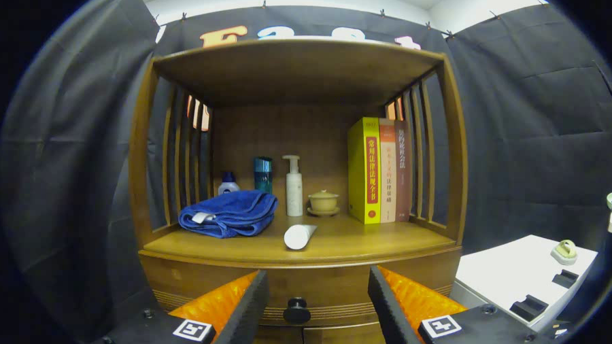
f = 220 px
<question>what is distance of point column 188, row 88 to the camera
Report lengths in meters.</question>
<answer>The distance between the lens and point column 188, row 88 is 0.500 meters.</answer>
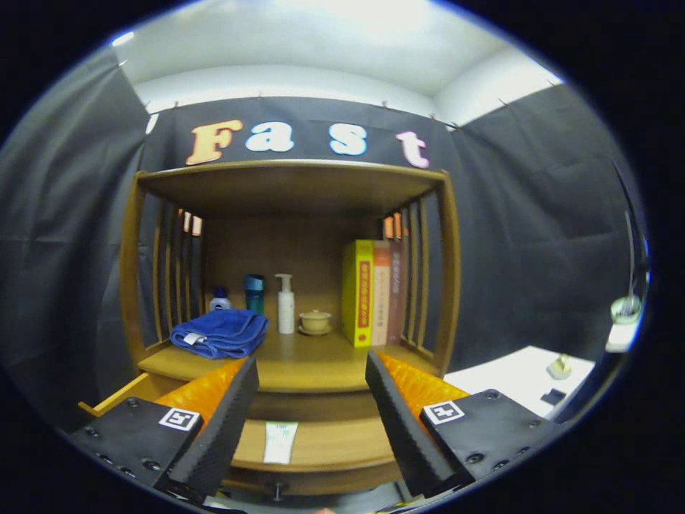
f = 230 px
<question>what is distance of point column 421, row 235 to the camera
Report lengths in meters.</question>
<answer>The distance between the lens and point column 421, row 235 is 0.515 meters.</answer>
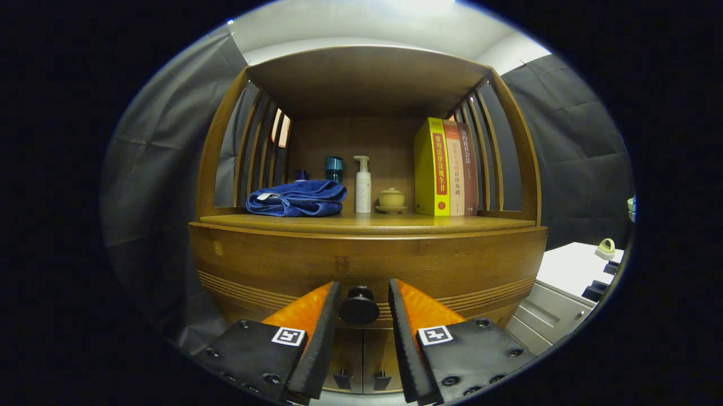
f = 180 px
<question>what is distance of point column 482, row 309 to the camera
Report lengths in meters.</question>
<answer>The distance between the lens and point column 482, row 309 is 0.215 meters.</answer>
